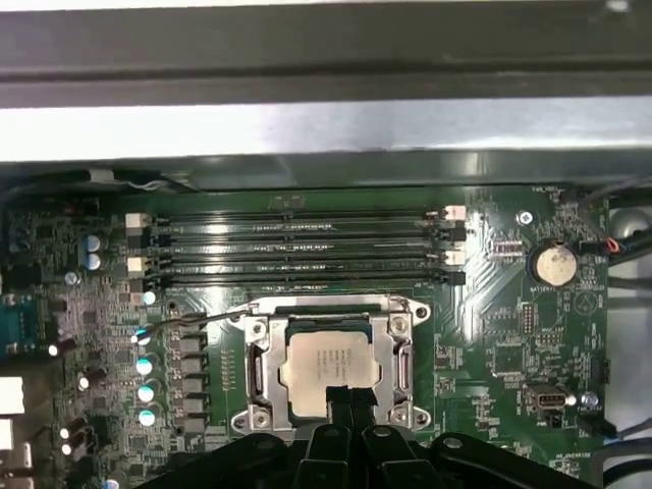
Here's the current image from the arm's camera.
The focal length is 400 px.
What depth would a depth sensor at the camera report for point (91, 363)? 209 millimeters
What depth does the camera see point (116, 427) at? 211 millimeters
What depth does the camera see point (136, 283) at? 187 millimeters
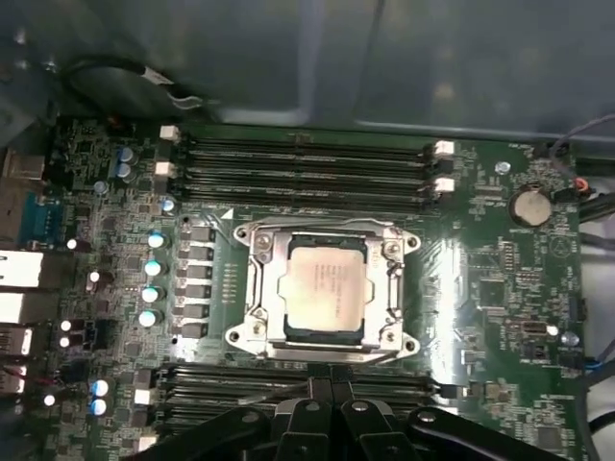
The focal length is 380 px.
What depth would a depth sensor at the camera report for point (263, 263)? 208 millimeters
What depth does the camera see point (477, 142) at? 224 millimeters
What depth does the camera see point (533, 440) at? 201 millimeters
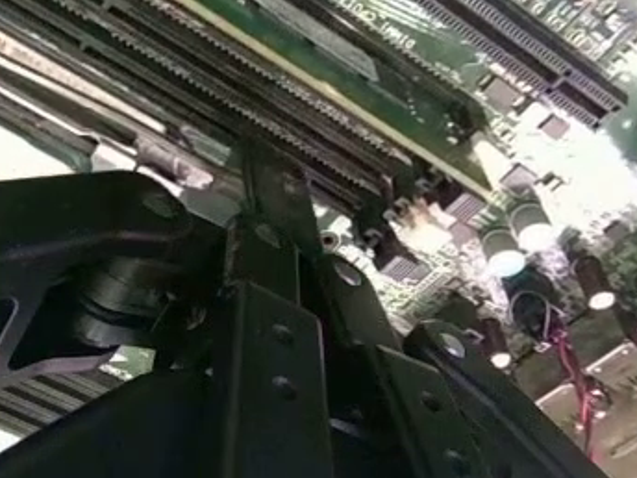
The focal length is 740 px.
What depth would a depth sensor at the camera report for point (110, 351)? 109 millimeters
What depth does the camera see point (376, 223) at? 167 millimeters
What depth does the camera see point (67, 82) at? 151 millimeters
